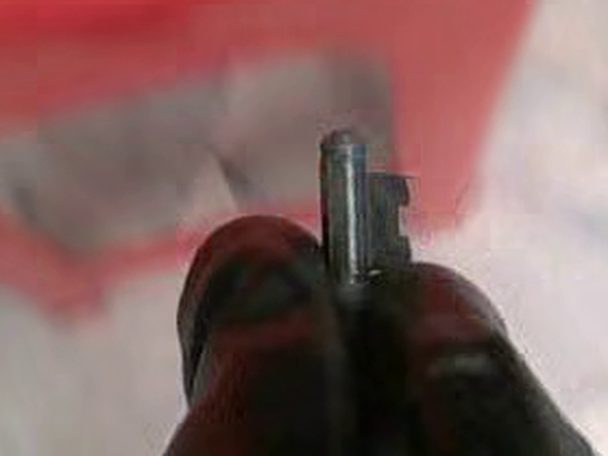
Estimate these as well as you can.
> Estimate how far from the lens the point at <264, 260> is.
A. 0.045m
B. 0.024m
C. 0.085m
C
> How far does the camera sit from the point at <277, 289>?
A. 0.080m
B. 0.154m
A
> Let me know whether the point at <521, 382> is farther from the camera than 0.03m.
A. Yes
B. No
A
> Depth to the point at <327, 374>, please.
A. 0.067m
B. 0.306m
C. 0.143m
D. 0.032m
A
